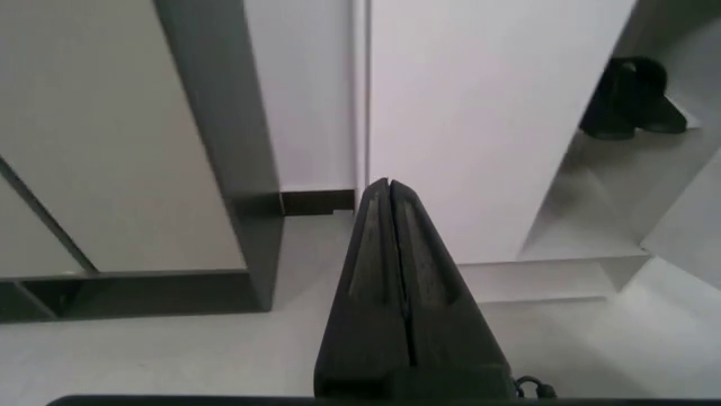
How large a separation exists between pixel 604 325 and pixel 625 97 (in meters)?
0.345

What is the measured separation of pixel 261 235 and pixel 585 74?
17.39 inches

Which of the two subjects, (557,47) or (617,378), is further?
(617,378)

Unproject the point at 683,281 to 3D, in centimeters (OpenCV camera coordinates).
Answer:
(55.4, 12.5, 62.2)

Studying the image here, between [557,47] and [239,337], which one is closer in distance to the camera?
[557,47]

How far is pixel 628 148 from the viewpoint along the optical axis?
0.541 metres

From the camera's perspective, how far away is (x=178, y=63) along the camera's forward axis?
11.91 inches

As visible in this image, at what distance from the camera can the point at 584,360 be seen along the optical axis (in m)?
0.531

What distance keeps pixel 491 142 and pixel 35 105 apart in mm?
420

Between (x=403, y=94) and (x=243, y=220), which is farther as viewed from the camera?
(x=243, y=220)

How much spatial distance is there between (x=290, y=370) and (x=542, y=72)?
1.550 feet

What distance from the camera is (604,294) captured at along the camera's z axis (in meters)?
0.582

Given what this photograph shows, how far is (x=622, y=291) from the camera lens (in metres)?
0.576

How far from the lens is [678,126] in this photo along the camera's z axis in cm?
40.3

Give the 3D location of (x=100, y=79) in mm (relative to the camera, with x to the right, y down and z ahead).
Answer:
(-218, -109, 307)

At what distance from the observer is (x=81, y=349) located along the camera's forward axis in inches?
20.94

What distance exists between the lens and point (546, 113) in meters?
0.344

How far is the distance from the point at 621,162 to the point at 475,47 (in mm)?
400

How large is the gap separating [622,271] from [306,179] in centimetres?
54.1

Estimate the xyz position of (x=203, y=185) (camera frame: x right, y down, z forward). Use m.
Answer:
(-0.164, -0.024, 0.387)

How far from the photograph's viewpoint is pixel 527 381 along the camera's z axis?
0.506 metres
